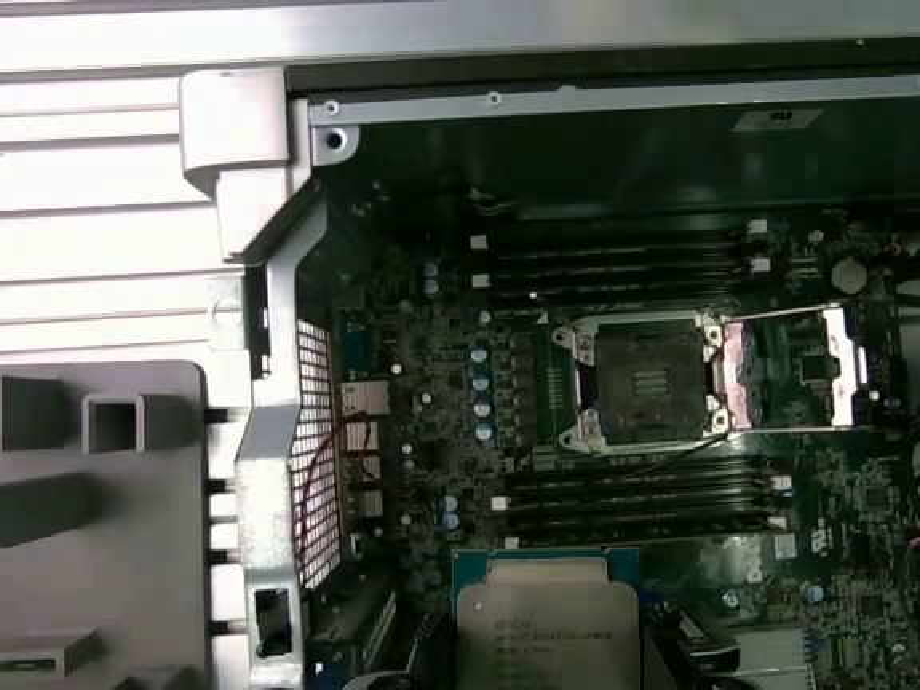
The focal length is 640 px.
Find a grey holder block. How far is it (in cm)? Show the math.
Pixel: (43, 507)
Opposite edges: (43, 478), (52, 535)
Apparent size = sqrt((52 - 43)^2 + (535 - 478)^2) = 58 px
Actual size: about 3.0 cm
Distance from the camera = focal length * actual size / apparent size = 640 * 3.0 / 58 = 33.1 cm
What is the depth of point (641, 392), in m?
0.341
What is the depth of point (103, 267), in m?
0.355
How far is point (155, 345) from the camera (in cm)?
35.6
